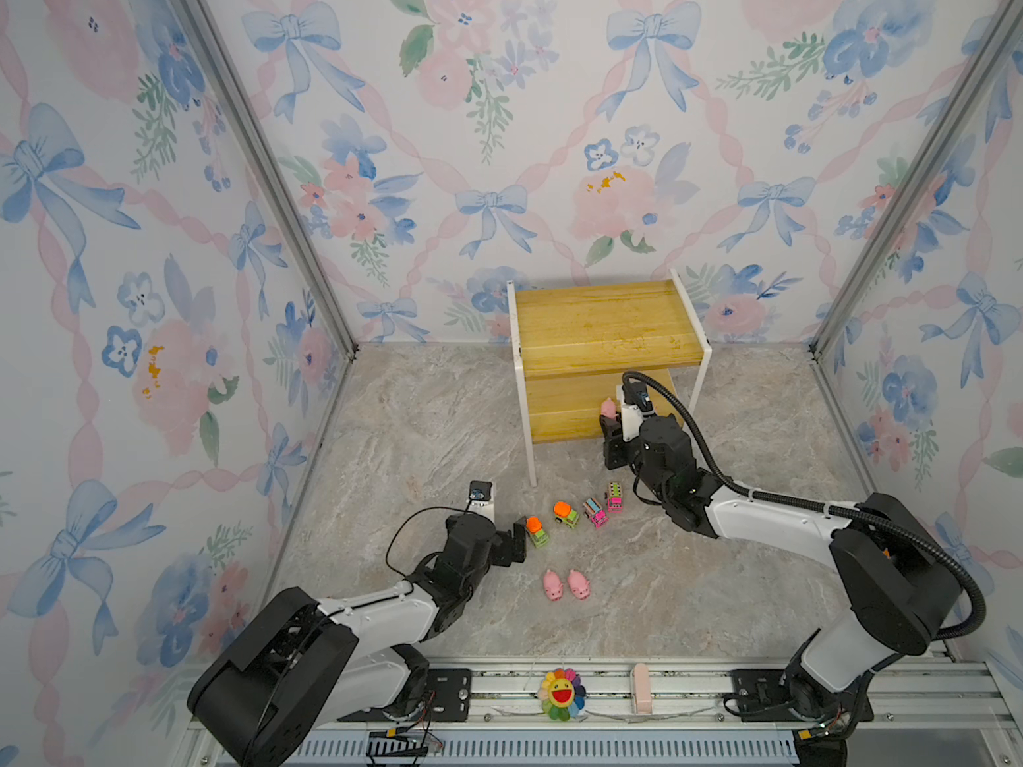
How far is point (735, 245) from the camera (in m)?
1.047
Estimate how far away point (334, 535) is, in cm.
92.4
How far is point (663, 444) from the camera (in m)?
0.663
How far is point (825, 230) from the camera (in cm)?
101.9
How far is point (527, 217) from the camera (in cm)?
99.8
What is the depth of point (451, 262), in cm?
108.3
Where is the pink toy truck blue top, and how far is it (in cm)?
(593, 510), 92.2 cm
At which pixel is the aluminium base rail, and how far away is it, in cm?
(747, 706), 74.1 cm
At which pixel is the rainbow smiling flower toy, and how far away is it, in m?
(562, 692), 0.752 m
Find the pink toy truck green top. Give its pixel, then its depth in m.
(615, 504), 0.938 m
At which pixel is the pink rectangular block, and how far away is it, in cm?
(641, 672), 75.0 cm
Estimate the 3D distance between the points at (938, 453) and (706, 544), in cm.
44.5
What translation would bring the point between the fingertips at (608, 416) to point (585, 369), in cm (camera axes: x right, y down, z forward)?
-4.9, -7.5, -14.4
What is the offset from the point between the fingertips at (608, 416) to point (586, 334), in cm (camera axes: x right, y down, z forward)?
-4.4, -13.4, -9.9
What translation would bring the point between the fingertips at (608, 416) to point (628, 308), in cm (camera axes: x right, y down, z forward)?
2.8, -18.2, -6.0
